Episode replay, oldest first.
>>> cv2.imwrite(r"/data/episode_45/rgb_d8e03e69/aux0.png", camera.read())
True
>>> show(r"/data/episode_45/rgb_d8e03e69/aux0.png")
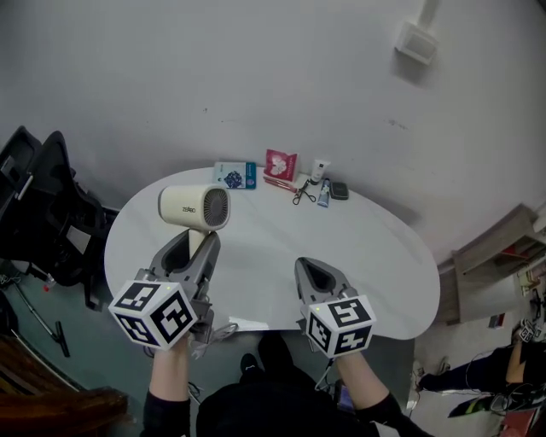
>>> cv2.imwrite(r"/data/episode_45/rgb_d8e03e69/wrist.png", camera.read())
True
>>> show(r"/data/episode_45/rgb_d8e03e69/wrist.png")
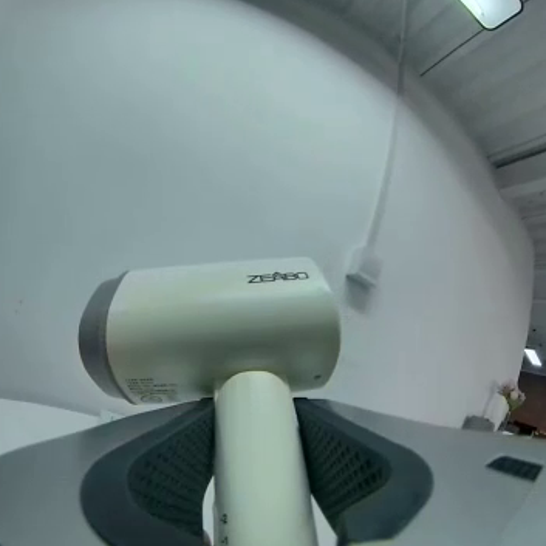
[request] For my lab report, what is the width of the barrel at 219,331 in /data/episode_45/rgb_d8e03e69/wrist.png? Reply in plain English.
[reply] That'd be about 0.055 m.
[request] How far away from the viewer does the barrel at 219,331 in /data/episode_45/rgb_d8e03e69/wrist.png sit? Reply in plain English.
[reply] About 0.091 m from the camera.
